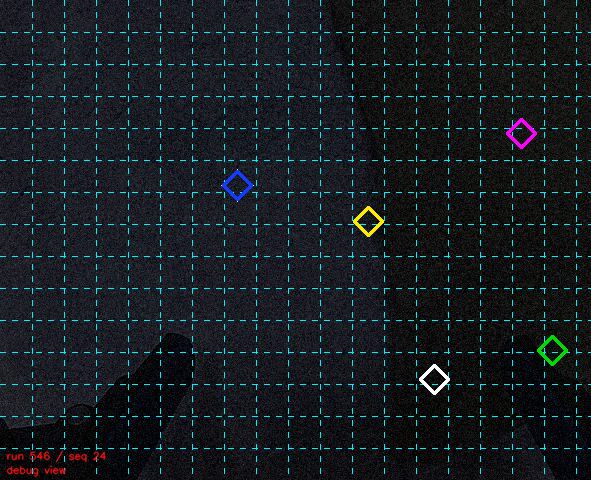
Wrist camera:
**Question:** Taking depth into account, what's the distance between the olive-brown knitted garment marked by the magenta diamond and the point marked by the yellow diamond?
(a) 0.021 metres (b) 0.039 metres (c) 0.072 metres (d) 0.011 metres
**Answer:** (c)

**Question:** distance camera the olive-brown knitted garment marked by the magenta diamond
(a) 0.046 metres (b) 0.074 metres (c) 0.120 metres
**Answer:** (c)

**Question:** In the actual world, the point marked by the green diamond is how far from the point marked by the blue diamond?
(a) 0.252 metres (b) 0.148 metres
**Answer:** (b)

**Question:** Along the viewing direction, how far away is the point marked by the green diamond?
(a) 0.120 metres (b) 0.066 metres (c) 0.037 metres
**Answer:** (a)

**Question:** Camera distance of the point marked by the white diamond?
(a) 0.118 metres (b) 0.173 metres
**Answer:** (a)

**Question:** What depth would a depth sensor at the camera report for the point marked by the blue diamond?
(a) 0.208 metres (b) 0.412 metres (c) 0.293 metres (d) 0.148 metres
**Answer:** (d)

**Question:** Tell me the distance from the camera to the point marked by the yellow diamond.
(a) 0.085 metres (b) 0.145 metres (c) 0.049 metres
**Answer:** (b)

